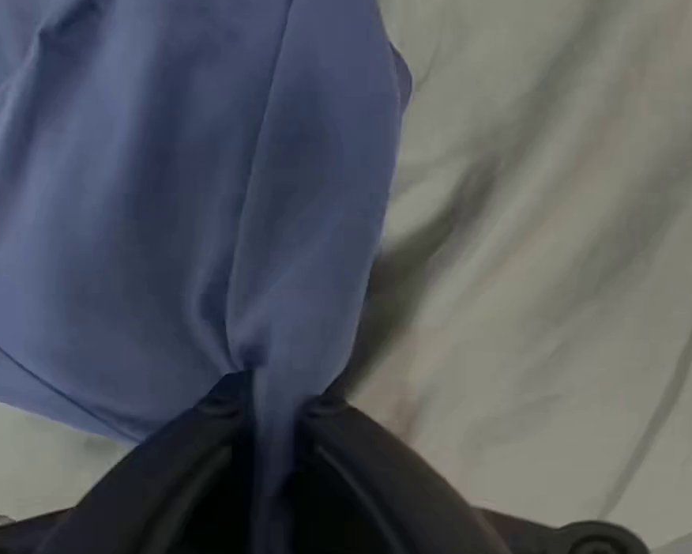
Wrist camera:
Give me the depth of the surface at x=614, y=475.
0.122 m
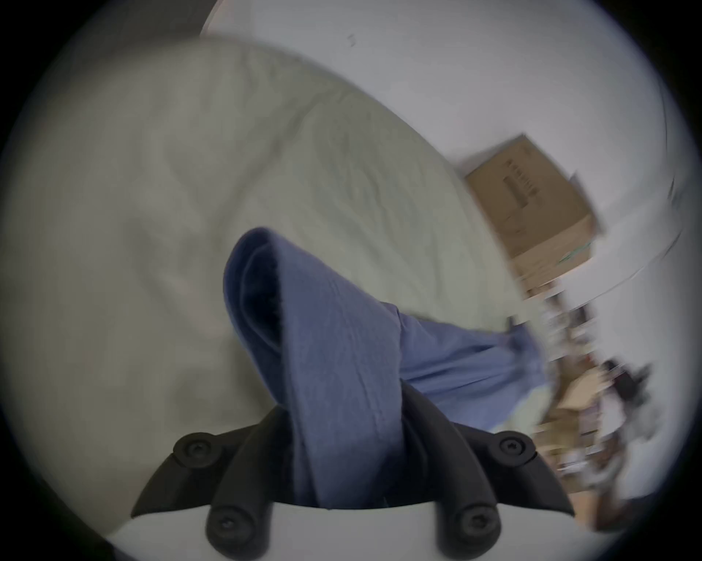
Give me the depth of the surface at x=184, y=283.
0.099 m
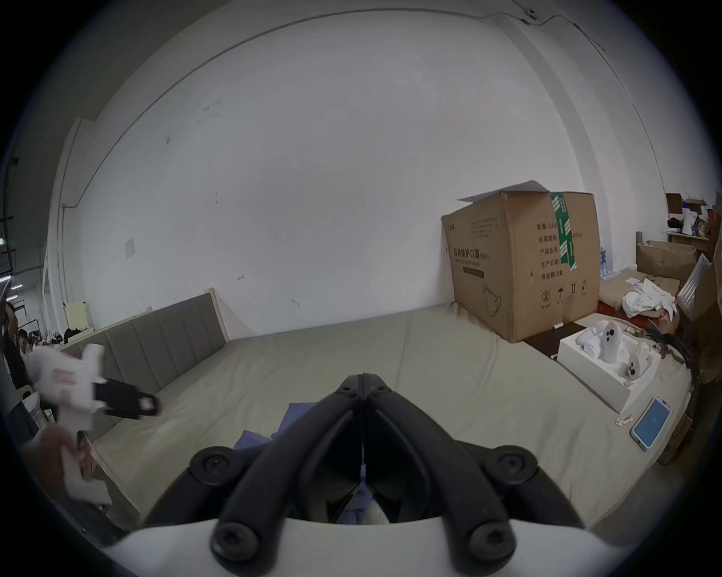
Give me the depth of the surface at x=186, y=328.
0.911 m
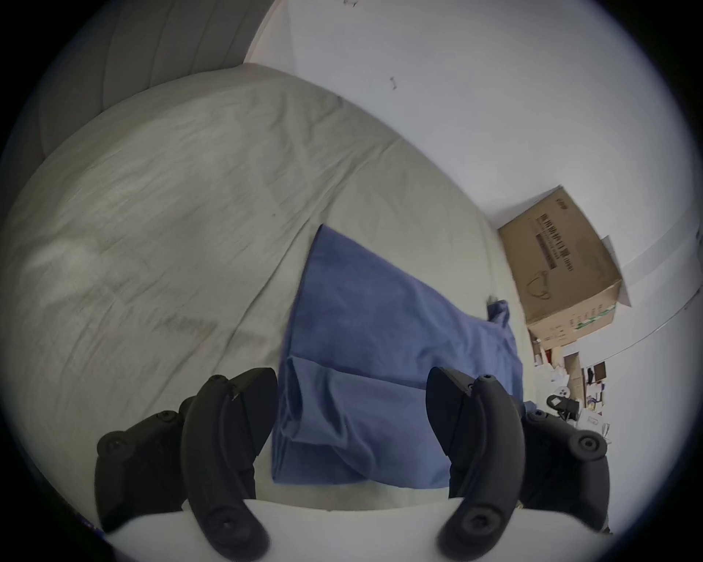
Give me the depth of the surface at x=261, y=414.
0.081 m
